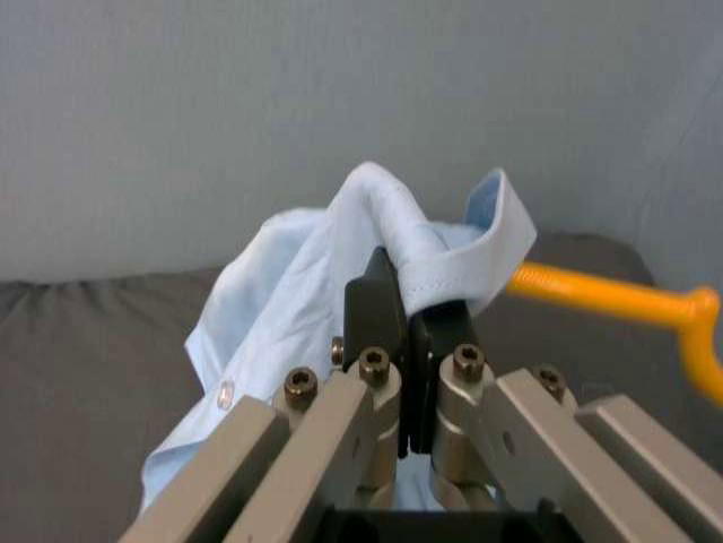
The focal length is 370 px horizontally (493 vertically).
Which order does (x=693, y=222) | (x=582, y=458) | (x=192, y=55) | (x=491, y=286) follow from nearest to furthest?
(x=582, y=458) < (x=491, y=286) < (x=192, y=55) < (x=693, y=222)

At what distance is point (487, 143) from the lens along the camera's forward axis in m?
0.50

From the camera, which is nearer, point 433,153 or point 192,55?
point 192,55

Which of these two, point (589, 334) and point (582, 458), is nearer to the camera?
point (582, 458)

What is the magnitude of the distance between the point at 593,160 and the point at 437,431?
562mm

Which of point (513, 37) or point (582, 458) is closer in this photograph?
point (582, 458)

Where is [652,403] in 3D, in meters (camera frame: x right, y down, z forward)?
(0.361, 0.120, 0.452)

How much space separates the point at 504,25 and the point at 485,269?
1.261ft

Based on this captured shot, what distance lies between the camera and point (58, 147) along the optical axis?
43.1 cm

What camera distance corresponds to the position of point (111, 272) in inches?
21.43

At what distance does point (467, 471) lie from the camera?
3.83 inches

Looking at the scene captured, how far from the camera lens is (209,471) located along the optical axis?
6.6 centimetres

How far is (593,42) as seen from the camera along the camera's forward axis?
0.44 meters

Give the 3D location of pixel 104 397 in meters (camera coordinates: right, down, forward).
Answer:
(-0.319, 0.117, 0.460)

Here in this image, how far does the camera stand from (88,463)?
417mm

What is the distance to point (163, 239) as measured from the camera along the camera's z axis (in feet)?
1.71

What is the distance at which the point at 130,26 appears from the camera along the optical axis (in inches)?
14.69

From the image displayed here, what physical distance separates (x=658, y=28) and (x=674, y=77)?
6.9 cm

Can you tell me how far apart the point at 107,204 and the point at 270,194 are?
0.21 meters

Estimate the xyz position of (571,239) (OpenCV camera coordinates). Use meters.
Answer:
(0.353, -0.042, 0.612)

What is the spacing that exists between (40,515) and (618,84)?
0.77 m

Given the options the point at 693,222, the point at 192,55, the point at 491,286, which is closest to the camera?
the point at 491,286

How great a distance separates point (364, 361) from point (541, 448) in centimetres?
4.2
